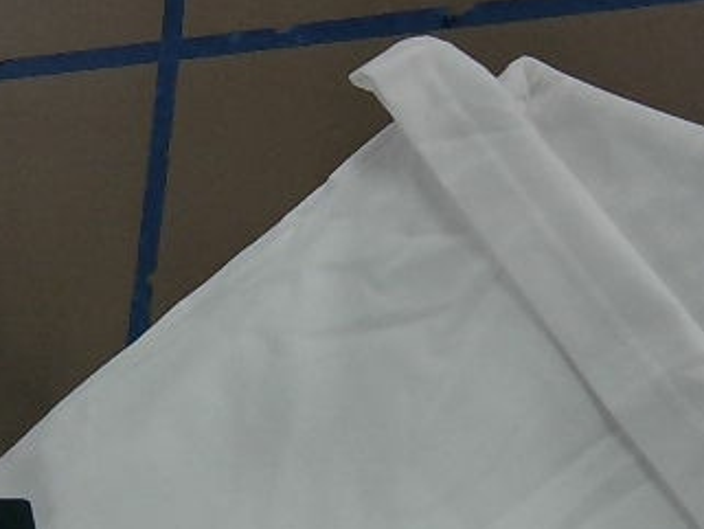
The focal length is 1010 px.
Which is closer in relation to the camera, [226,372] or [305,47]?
[226,372]

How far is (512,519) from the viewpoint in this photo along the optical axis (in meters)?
0.340

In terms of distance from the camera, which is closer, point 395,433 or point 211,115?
point 395,433

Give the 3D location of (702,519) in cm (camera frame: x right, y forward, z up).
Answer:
(11.4, 31.9, -8.2)

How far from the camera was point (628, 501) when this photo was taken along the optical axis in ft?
1.079

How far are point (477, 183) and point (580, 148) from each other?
3.9cm

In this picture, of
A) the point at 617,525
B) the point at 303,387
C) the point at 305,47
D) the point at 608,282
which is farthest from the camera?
the point at 305,47

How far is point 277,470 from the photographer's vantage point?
37.5cm

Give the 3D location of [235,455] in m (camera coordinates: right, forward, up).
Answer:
(-0.044, 0.382, -0.072)

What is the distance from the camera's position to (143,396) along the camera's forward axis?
402 millimetres

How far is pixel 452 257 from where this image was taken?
37.2 centimetres

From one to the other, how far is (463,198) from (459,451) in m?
0.093

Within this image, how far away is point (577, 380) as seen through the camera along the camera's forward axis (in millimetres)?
345

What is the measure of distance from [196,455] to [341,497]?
6.2cm

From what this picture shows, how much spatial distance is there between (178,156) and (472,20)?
13.2cm

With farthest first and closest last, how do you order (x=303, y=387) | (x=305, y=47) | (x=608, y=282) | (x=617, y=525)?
1. (x=305, y=47)
2. (x=303, y=387)
3. (x=608, y=282)
4. (x=617, y=525)

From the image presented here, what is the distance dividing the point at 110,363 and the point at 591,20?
22.9 centimetres

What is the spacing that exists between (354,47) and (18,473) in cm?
21.8

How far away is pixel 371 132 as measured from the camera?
399 millimetres

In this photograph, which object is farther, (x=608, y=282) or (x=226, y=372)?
(x=226, y=372)

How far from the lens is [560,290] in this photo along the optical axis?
35.4 cm

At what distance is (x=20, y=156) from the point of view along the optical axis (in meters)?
0.456

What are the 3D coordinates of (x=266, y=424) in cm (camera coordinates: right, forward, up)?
(-3.2, 38.1, -6.0)
